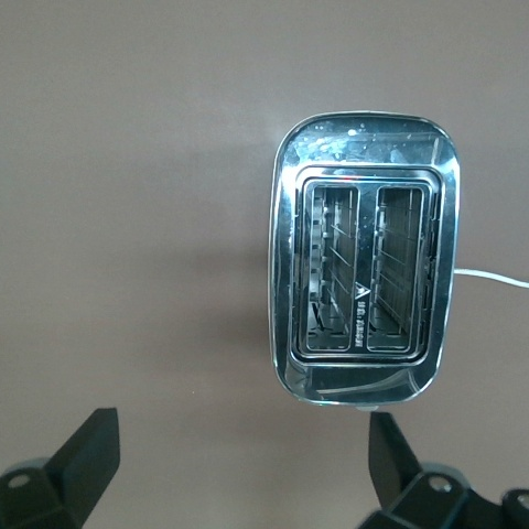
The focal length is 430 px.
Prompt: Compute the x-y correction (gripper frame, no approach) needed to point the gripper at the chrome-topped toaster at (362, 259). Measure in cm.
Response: 8.3 right; 4.3 up

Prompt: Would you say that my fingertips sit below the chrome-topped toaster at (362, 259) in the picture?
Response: yes

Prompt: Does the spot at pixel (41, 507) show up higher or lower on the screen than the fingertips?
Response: lower

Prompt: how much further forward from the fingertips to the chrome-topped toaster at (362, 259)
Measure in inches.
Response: 7.6

